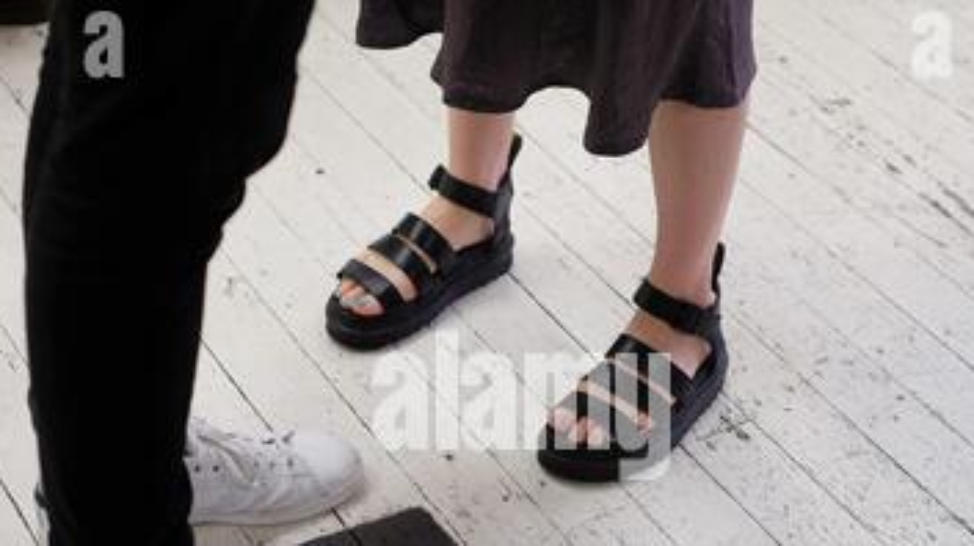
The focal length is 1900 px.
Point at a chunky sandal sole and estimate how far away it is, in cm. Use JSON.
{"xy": [613, 464], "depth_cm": 161.4}
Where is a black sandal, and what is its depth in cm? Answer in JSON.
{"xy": [641, 395], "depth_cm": 164.8}
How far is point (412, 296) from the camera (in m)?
1.739
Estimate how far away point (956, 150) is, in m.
2.023
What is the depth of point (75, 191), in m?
1.136
